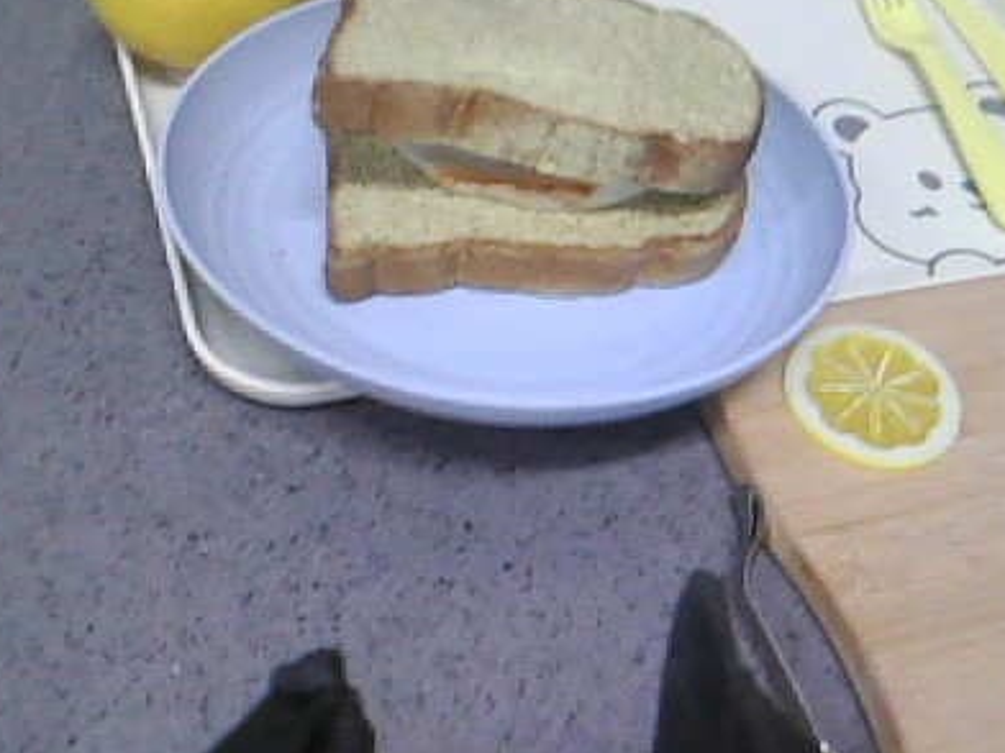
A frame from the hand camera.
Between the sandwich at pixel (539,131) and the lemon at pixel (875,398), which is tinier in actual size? lemon
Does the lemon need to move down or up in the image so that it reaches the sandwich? up
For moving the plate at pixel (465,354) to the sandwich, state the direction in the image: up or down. up
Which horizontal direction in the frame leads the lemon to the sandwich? left
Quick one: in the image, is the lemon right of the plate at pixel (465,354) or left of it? right
